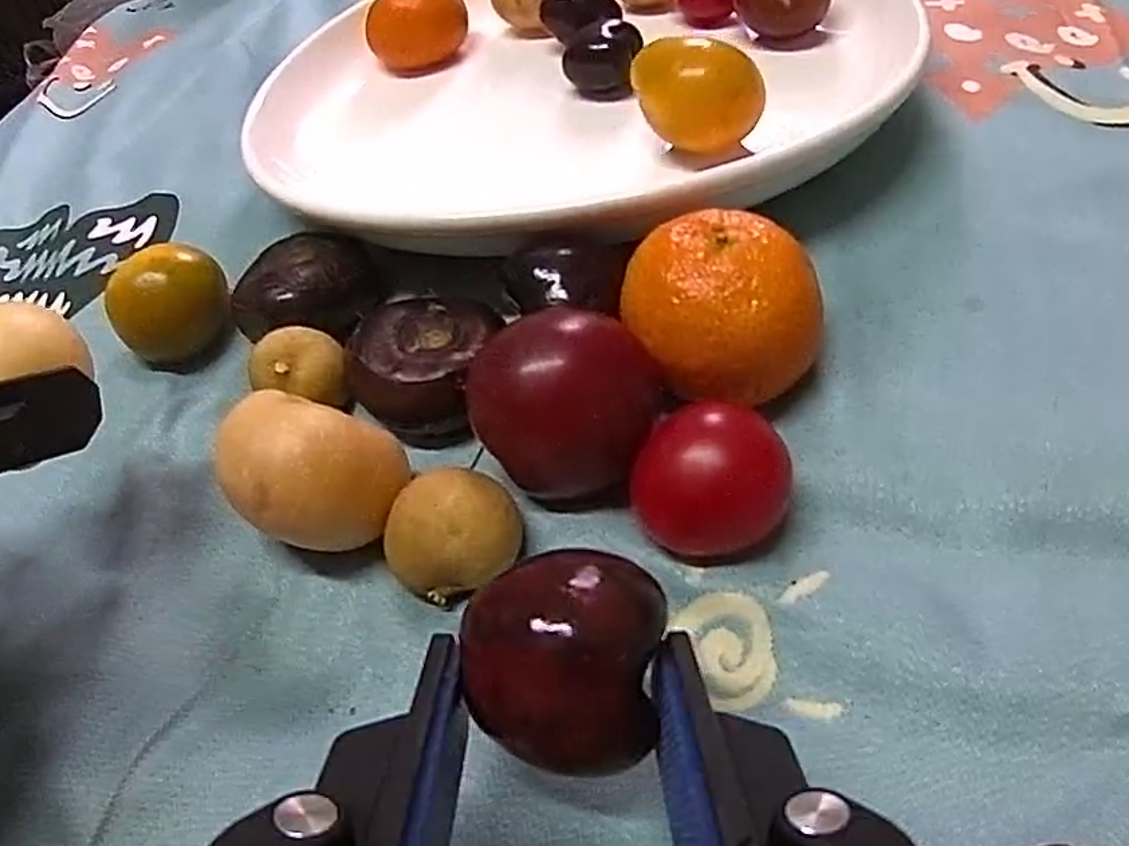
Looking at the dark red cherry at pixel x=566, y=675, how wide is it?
Approximately 0.025 meters.
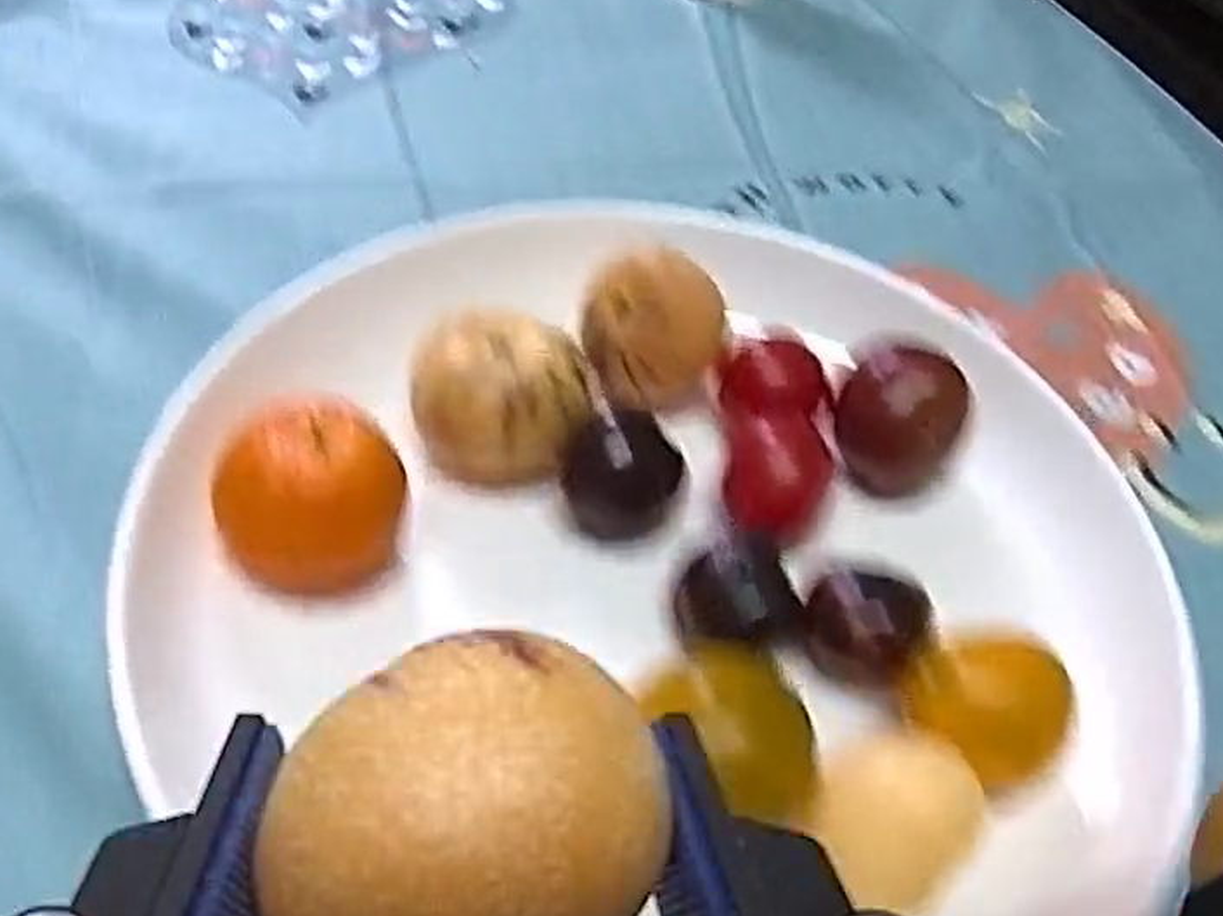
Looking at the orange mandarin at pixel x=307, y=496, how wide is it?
Approximately 0.045 meters.
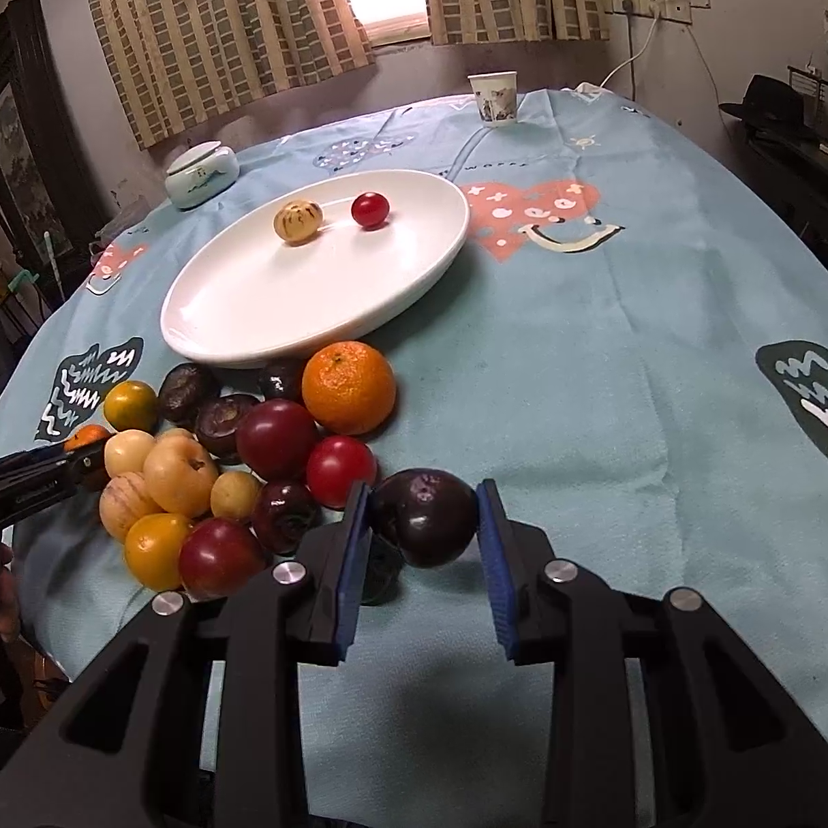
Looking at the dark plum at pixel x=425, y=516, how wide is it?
Approximately 0.030 meters.
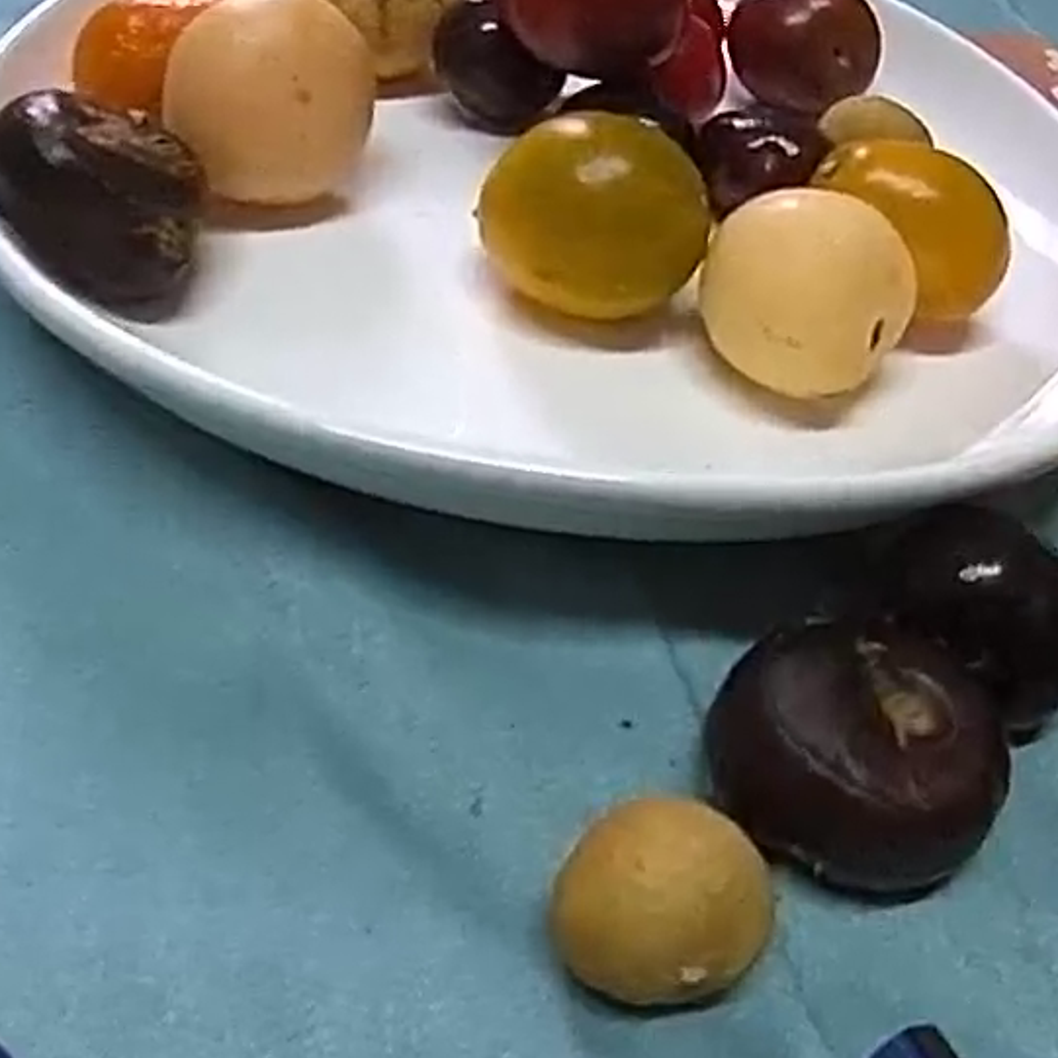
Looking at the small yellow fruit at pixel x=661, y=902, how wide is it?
Approximately 0.026 meters.
